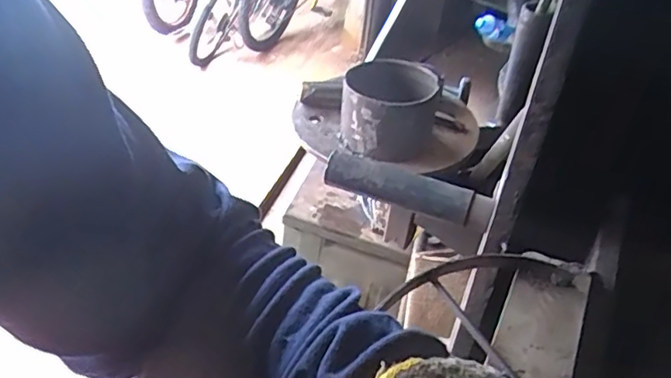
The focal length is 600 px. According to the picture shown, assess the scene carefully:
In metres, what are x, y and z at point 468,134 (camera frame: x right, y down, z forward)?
(0.174, -0.071, 0.778)

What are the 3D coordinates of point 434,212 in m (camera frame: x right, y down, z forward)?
(0.090, 0.021, 0.540)

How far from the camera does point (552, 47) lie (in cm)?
39.2

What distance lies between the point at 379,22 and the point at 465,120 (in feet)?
6.945

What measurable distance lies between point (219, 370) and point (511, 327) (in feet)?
0.613

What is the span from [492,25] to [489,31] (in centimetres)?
3.1

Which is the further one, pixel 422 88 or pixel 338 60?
pixel 338 60

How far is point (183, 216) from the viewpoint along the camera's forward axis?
1.023 ft

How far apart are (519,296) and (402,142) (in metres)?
0.325

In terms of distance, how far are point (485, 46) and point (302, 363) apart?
2467mm

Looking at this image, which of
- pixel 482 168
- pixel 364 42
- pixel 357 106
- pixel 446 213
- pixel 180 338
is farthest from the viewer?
pixel 364 42

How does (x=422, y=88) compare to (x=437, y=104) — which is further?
(x=437, y=104)

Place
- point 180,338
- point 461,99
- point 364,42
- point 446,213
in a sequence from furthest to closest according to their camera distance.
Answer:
point 364,42 → point 461,99 → point 446,213 → point 180,338

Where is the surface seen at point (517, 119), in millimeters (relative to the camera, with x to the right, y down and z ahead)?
(183, -70, 599)

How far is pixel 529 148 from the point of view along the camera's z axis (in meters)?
0.427

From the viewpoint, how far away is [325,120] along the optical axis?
2.560ft

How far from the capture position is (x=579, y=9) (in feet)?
1.270

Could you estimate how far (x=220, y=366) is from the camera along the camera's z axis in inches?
11.33

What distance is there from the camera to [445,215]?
54.0 centimetres

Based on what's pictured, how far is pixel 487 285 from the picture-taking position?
52.4 centimetres

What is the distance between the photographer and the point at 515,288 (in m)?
0.408

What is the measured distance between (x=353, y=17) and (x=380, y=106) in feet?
7.289

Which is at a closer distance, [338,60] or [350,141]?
[350,141]
